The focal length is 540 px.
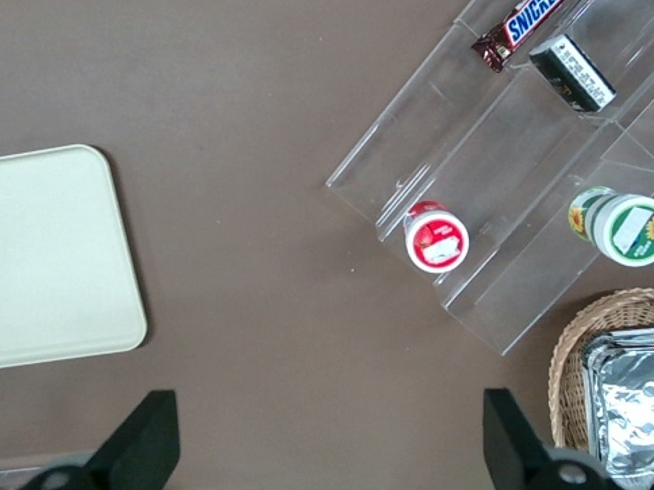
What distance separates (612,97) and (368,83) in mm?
252

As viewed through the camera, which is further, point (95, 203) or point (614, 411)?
point (95, 203)

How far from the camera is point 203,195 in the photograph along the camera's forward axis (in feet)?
2.029

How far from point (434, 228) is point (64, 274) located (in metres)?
0.461

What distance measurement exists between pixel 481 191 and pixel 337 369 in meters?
0.273

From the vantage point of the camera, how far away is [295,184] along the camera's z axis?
1.987 ft

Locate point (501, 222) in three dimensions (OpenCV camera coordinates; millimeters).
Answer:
(197, -26, 590)

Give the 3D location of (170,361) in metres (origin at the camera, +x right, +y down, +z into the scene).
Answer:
(-0.186, 0.139, 0.674)

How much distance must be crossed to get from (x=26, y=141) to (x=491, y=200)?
1.719 feet

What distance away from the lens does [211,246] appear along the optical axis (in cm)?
63.3

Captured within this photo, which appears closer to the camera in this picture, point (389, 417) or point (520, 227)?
point (520, 227)

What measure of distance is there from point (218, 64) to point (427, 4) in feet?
0.764

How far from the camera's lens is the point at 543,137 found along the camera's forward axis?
56.8cm

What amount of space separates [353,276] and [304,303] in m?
0.066

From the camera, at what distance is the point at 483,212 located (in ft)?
1.953

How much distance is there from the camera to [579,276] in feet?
1.831

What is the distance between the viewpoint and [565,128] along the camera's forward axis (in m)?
0.563

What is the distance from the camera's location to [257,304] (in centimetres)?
64.5

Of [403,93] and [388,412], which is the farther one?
[388,412]

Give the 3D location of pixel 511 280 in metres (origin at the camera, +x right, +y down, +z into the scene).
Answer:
(0.208, 0.040, 0.595)

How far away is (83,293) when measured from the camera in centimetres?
66.1
